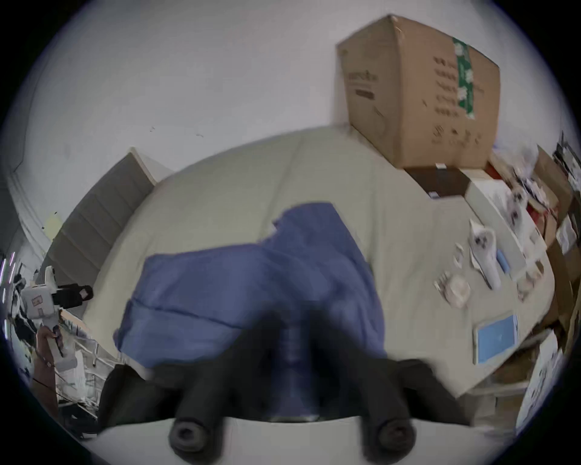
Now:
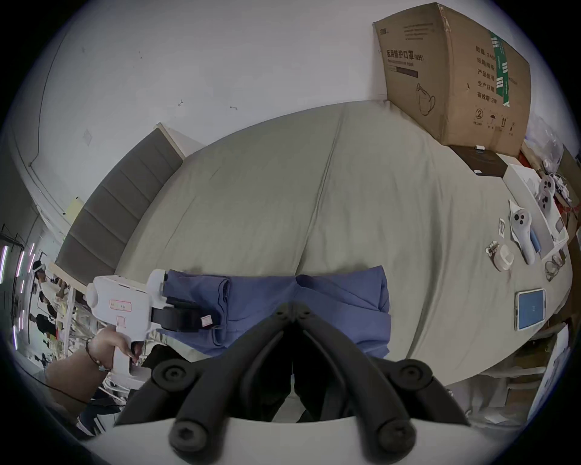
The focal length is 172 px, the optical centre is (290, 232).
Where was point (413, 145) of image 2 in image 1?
[363, 171]
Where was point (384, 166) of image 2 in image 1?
[327, 198]
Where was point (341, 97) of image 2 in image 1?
[303, 123]
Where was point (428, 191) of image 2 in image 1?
[370, 223]
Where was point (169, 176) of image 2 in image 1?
[140, 202]
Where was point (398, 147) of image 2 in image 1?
[347, 176]
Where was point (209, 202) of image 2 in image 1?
[168, 236]
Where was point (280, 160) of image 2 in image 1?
[233, 194]
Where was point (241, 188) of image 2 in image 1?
[195, 223]
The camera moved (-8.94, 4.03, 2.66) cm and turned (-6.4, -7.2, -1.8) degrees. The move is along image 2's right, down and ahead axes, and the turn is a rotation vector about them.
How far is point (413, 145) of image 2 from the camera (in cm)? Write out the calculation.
Same point in image 1: (363, 171)
Lens distortion: too large to triangulate
Estimated depth ≈ 39.7 cm
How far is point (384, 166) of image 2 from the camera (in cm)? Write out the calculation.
Same point in image 1: (327, 198)
Lens distortion: too large to triangulate
Estimated depth ≈ 37.8 cm
